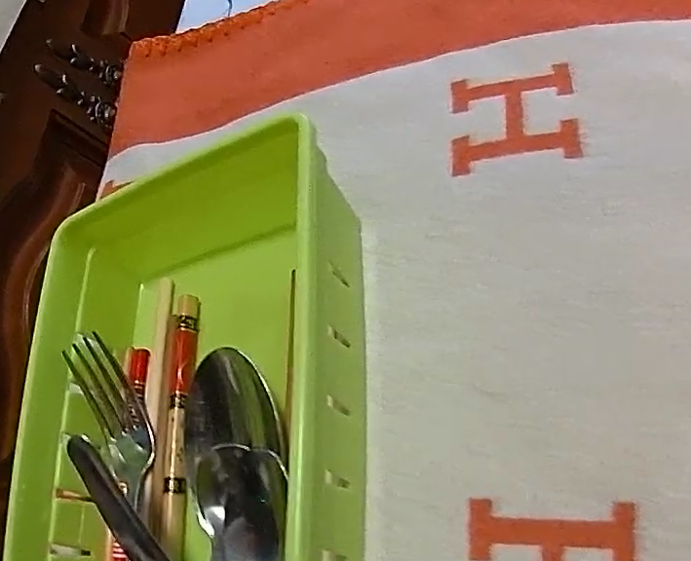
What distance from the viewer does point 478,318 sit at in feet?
0.576

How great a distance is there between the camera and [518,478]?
0.489 ft

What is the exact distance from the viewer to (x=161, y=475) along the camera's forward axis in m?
0.192

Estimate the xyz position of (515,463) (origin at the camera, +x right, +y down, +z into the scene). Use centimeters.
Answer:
(4.7, 4.6, 15.1)

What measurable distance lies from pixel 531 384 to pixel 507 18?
15.2 cm

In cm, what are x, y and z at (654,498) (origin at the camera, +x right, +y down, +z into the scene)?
(8.1, 4.8, 13.1)

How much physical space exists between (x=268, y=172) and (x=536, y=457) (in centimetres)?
12.2

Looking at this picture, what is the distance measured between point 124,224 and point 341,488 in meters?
0.135

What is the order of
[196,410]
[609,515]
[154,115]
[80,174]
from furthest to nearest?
1. [80,174]
2. [154,115]
3. [196,410]
4. [609,515]

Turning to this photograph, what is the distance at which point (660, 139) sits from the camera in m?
0.174

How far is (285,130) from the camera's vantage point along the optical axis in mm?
184

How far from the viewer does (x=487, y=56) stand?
220 mm

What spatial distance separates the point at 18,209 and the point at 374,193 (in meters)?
0.286

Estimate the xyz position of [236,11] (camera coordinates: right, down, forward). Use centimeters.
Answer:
(-5.6, -16.7, 33.4)

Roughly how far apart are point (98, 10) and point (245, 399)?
19.64 inches

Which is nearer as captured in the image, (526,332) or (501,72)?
(526,332)

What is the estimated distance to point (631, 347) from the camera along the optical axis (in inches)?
5.96

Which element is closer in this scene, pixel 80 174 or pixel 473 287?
pixel 473 287

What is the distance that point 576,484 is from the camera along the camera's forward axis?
142 millimetres

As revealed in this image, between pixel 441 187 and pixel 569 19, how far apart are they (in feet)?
0.312

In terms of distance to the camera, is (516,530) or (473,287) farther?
(473,287)

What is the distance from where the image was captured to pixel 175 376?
21.0 cm

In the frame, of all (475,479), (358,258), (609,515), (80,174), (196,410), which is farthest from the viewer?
(80,174)
